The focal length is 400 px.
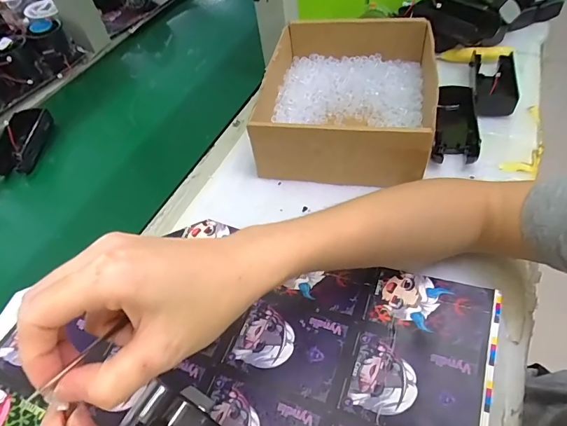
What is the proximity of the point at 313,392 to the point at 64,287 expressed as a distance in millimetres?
188

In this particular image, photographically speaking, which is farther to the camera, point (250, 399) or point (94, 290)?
point (250, 399)

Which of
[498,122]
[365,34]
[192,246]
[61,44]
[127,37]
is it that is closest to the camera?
[192,246]

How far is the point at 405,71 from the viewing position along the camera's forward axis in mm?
462

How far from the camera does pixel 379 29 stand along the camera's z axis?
1.526 feet

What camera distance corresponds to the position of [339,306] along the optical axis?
315 millimetres

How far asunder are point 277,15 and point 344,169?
0.248m

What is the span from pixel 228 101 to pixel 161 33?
320 millimetres

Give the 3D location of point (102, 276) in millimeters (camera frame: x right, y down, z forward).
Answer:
(-75, 26, 165)

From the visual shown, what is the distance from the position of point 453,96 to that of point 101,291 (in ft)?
1.346

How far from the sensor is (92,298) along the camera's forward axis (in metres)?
0.165

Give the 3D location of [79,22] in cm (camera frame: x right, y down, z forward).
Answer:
(-32.6, -30.4, 63.3)

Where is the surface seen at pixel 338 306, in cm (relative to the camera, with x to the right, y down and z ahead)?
(4.4, 7.4, 31.5)

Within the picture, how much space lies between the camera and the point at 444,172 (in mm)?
393

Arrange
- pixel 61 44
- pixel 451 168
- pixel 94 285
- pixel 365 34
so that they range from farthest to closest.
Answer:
pixel 61 44, pixel 365 34, pixel 451 168, pixel 94 285

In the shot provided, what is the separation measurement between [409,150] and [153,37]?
2.149 feet

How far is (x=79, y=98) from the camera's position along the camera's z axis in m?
0.693

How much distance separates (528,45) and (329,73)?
0.904 feet

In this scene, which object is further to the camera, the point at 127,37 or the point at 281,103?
the point at 127,37

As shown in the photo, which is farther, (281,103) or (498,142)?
(281,103)

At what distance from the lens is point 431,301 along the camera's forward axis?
0.983 feet

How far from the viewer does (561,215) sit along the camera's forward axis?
0.796 feet

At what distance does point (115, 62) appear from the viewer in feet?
2.387
